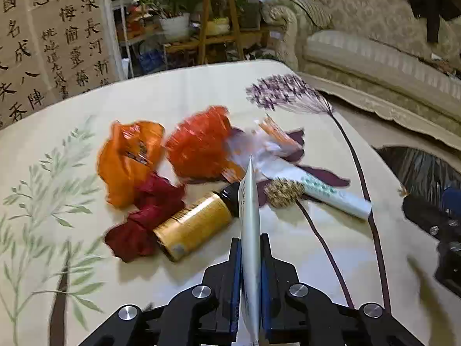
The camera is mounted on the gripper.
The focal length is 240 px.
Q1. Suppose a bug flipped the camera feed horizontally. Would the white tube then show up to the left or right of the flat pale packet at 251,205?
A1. left

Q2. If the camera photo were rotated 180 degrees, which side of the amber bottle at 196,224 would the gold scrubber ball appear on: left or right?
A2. left

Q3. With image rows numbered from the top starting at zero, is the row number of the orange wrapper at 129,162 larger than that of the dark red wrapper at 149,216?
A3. no

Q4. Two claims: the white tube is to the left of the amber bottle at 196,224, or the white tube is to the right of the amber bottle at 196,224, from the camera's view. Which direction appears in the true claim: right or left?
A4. right

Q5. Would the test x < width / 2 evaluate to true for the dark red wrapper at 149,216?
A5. yes

